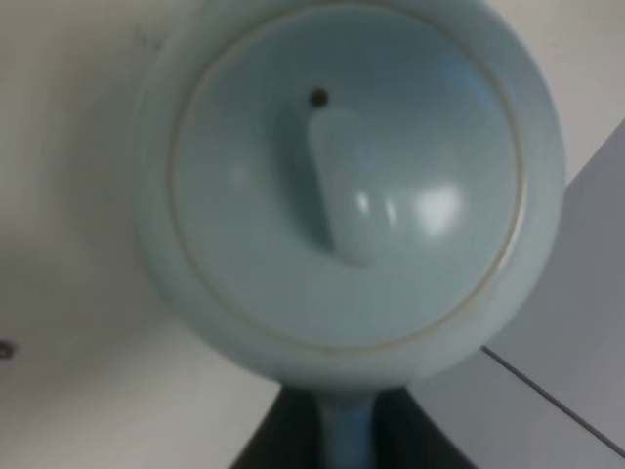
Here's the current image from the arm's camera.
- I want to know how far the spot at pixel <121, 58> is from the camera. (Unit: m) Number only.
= 0.152
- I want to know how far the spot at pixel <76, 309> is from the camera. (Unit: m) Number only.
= 0.179
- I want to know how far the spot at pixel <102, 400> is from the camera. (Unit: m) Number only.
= 0.203
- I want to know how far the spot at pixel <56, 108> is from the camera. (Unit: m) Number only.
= 0.148
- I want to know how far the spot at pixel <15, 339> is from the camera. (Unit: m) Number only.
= 0.172
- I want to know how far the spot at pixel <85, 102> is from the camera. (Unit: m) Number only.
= 0.152
